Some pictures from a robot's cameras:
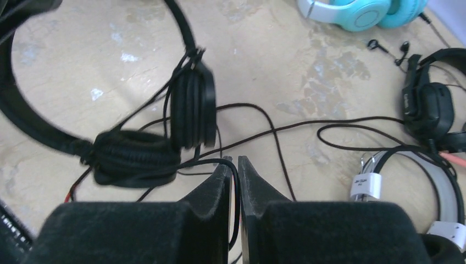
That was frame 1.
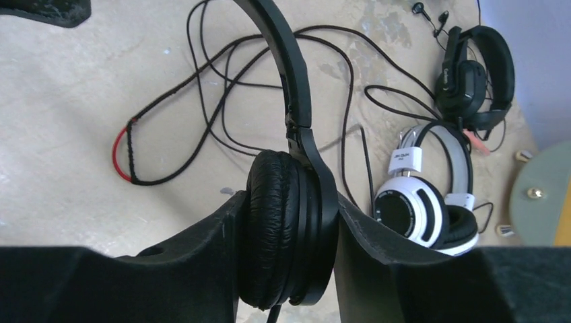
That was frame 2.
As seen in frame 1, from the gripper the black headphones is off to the left.
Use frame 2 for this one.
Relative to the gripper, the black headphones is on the right.
